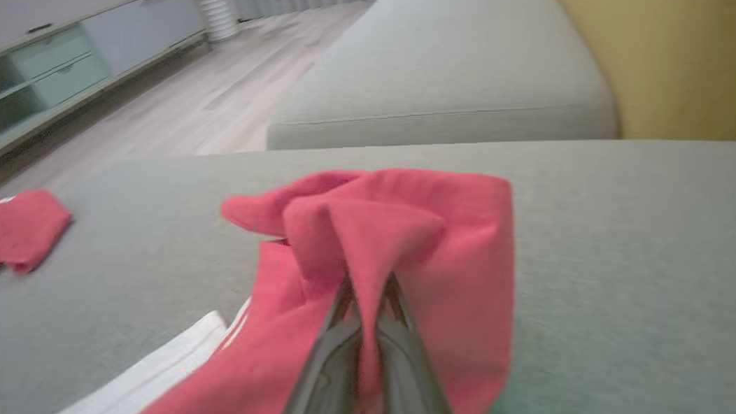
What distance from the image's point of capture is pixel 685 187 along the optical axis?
0.248 meters

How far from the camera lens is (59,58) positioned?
187.2 centimetres

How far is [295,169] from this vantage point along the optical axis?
1.246 ft

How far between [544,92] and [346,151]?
0.302m

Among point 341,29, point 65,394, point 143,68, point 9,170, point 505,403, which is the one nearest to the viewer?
point 505,403

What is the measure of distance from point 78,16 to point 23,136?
75.2 centimetres

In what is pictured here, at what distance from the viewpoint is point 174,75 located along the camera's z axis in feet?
8.459

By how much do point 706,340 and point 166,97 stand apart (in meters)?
2.548

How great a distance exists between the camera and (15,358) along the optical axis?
0.780 ft

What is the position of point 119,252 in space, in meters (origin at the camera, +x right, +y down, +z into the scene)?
(-0.231, 0.042, 0.313)

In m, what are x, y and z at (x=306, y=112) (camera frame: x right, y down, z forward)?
(-0.103, -0.156, 0.600)

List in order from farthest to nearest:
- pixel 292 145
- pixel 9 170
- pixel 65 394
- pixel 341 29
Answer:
pixel 341 29 → pixel 9 170 → pixel 292 145 → pixel 65 394

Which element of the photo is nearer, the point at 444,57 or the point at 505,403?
the point at 505,403

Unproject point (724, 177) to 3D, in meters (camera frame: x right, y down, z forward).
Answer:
(0.266, -0.023, 0.252)

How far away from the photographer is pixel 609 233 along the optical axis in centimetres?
22.1

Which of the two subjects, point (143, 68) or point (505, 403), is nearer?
point (505, 403)

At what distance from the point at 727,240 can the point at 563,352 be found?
0.136m

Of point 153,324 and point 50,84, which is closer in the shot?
point 153,324

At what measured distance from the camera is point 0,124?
5.771 feet

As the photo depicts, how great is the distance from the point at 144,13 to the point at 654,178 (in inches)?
116.37

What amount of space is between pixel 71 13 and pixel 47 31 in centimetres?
58.9

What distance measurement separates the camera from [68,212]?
1.267 ft

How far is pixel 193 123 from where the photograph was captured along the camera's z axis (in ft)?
5.615
